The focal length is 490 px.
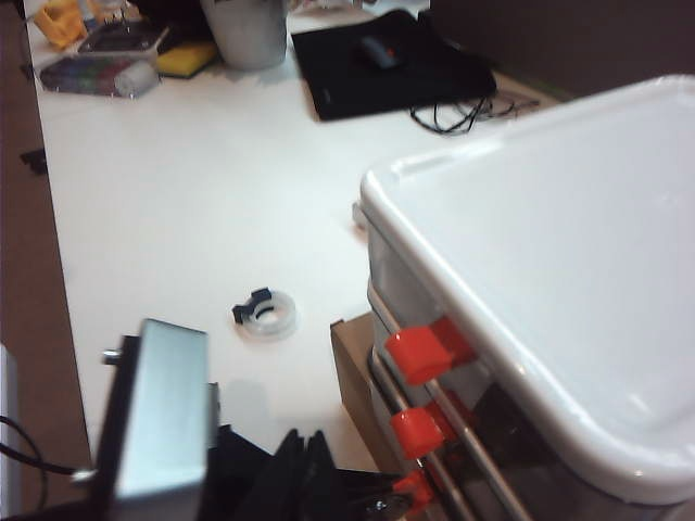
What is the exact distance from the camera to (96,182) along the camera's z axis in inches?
25.88

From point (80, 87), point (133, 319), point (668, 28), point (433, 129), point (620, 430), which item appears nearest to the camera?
point (620, 430)

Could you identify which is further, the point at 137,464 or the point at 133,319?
the point at 133,319

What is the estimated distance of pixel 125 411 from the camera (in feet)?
0.430

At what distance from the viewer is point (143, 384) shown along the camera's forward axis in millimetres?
141

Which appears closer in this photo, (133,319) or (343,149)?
(133,319)

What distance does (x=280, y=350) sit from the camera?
1.423ft

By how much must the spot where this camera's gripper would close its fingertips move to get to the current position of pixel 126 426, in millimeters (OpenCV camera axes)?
(-50, 6, 32)

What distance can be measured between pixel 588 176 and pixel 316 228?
409mm

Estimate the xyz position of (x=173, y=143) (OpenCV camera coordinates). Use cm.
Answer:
(-26.5, -16.9, 72.7)

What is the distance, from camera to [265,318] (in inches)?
18.14

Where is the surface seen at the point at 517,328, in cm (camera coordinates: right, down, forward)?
(4.0, 1.7, 12.0)

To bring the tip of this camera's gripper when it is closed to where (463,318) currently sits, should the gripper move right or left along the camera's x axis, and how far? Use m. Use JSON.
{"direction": "right", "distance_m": 0.037}

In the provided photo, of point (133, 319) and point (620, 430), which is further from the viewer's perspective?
point (133, 319)

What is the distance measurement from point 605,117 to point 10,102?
2972 millimetres

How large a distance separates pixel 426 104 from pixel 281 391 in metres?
0.520

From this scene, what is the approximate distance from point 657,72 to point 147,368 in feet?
2.155

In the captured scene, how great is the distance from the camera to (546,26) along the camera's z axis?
701mm

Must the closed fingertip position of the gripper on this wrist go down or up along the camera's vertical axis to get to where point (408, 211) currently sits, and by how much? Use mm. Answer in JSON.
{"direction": "up", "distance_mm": 52}

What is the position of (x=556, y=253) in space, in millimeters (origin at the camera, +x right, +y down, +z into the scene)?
(58, -2, 141)

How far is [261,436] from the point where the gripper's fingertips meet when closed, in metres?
0.301

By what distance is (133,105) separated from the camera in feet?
2.730

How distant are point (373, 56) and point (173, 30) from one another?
0.402 m

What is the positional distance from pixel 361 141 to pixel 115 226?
1.101 feet

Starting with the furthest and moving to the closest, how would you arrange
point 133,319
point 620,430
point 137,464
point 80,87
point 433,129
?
1. point 80,87
2. point 433,129
3. point 133,319
4. point 137,464
5. point 620,430

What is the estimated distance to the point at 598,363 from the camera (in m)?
0.112

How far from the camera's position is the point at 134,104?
2.730 ft
